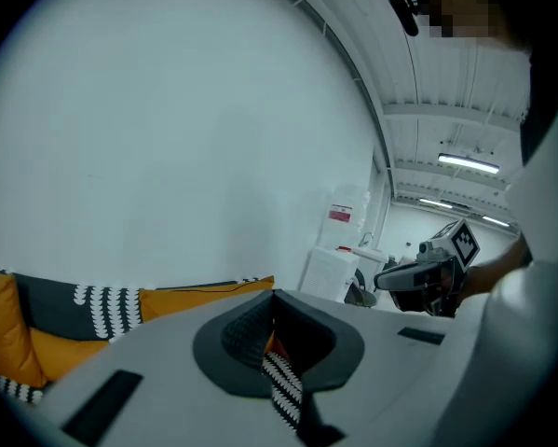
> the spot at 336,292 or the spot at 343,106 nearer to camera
The spot at 336,292.
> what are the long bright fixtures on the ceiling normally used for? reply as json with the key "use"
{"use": "lighting the room"}
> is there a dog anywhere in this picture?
no, there's no dog in view.
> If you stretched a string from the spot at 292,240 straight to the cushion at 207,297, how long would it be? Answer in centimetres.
Approximately 59.5 cm.
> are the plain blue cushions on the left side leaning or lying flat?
the plain ones are orange, not blue
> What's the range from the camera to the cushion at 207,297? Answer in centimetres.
Approximately 40.9 cm.
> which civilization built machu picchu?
the inca
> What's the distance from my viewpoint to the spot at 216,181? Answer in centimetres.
Approximately 49.2 cm.
